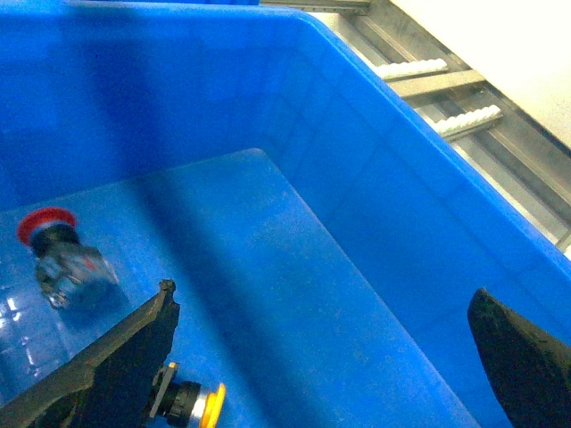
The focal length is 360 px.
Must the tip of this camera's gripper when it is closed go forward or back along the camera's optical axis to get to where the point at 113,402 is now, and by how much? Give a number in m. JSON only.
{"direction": "back", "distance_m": 0.030}

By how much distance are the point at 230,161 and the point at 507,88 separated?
2.328 ft

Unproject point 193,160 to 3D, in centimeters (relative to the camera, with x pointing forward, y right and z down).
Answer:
(38.0, -10.5, -6.5)

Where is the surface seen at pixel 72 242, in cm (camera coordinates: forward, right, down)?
(25.3, -15.6, 1.5)

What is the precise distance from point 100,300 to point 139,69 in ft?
0.589

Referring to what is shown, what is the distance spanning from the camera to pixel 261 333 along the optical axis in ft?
1.001

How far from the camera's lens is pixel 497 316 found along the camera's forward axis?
89 mm

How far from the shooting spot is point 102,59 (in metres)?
0.243

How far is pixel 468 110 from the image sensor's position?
0.776m

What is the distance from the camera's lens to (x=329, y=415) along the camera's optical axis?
282 millimetres

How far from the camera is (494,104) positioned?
2.593ft

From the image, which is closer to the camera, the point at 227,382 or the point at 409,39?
the point at 227,382

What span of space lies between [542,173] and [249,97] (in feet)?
2.265

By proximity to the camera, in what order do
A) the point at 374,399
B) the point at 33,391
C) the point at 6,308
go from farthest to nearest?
the point at 374,399 > the point at 6,308 > the point at 33,391

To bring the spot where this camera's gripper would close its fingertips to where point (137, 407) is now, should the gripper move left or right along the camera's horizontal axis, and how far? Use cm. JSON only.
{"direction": "left", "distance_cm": 4.4}

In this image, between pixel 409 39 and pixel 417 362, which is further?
pixel 409 39

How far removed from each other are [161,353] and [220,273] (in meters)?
0.238

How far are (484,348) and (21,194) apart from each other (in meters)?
0.338

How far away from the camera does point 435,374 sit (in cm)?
32.3

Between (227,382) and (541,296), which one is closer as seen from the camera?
(541,296)

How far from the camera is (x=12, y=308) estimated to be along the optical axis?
0.828 feet

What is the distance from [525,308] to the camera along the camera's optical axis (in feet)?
0.794

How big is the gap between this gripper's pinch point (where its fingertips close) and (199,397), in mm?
172

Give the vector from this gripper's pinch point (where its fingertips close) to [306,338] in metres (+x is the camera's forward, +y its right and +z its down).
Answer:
(0.212, 0.005, 0.081)

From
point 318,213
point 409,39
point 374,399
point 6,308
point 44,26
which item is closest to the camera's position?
point 44,26

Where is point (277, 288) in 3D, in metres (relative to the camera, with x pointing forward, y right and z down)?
(0.333, -0.013, 0.063)

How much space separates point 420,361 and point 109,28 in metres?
0.363
